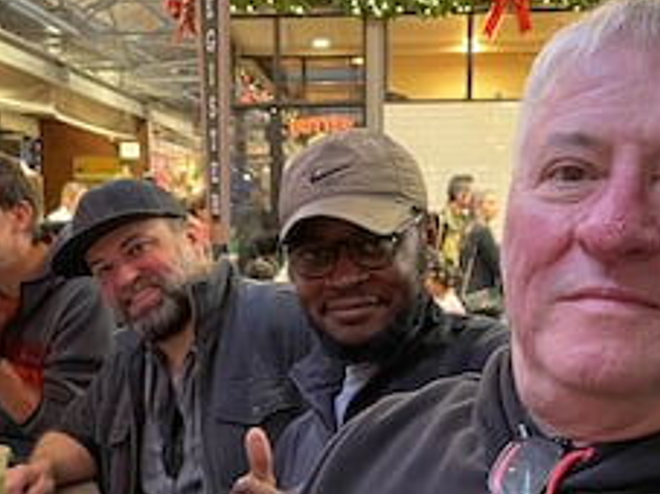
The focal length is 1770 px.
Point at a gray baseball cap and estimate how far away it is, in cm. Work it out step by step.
Pixel: (353, 181)
Edges: (283, 187), (425, 178)
Size in the image = √((425 − 283)² + (187 − 178)²) = 142 px
True size ≈ 19.8 cm
Depth = focal length × true size ÷ size in the image = 1770 × 19.8 ÷ 142 = 246.8 cm
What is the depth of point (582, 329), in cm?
146.9
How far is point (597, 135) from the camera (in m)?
1.461
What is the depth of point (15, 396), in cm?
315.8
